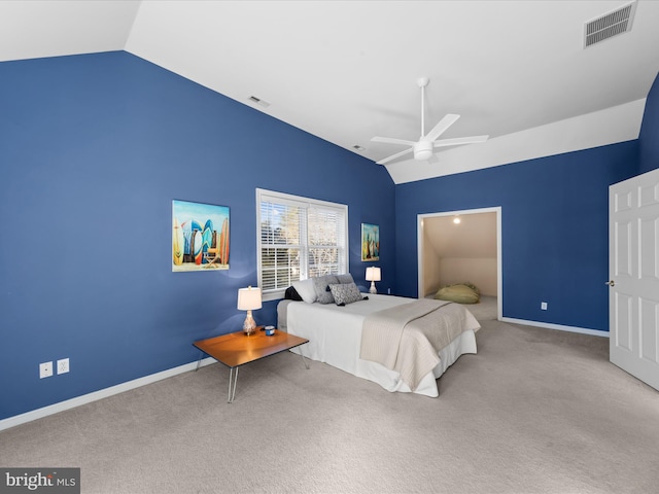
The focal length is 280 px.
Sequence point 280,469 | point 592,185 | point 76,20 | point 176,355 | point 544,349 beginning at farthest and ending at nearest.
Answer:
point 592,185
point 544,349
point 176,355
point 76,20
point 280,469

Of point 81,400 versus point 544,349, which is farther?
point 544,349

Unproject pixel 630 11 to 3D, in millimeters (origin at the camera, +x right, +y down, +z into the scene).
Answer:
(2424, -1893, 2219)

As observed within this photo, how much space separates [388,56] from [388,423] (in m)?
3.28

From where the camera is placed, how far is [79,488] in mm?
1557

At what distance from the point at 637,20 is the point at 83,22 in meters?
4.46

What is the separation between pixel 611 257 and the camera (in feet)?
10.6

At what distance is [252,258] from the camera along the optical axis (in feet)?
12.0

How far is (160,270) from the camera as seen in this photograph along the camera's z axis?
285 centimetres

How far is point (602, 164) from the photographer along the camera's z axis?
4.19m

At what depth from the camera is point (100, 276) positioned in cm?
250

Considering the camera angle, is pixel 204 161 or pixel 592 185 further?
pixel 592 185

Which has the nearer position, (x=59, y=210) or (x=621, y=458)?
(x=621, y=458)

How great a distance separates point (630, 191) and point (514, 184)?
2.13 meters

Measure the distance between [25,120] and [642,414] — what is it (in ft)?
17.7

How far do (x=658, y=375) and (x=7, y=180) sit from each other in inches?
225

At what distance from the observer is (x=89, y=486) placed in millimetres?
1567

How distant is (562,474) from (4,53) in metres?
4.66

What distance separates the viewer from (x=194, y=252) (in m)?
3.08

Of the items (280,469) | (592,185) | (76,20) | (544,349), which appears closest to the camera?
(280,469)

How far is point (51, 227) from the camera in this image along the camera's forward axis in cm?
227

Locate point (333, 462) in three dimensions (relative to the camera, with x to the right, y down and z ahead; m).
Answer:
(0.02, 1.36, 1.73)

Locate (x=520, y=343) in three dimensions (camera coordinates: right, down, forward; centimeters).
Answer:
(268, 135, 387)
